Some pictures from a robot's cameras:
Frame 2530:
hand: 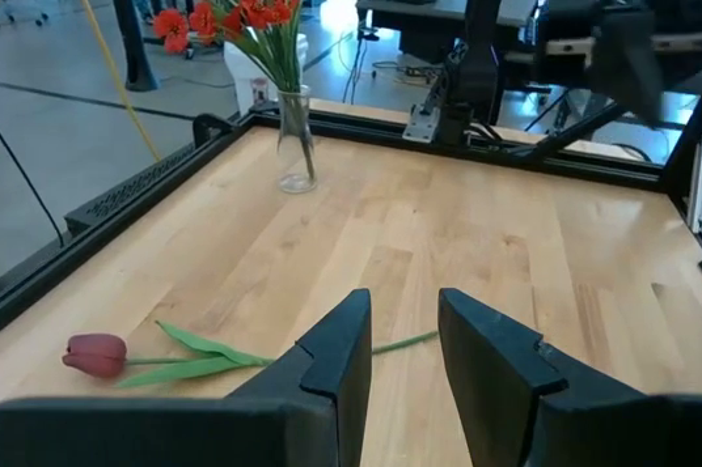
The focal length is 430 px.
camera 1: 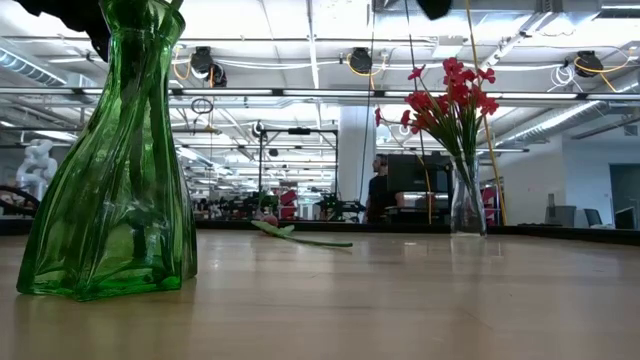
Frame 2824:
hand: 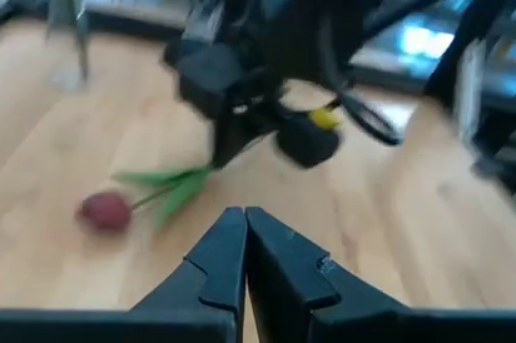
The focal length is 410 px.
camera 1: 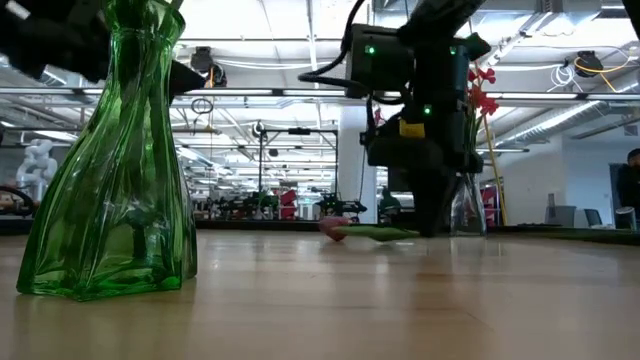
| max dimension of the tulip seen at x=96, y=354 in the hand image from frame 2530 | 5cm |
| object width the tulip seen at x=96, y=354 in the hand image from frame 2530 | 3cm |
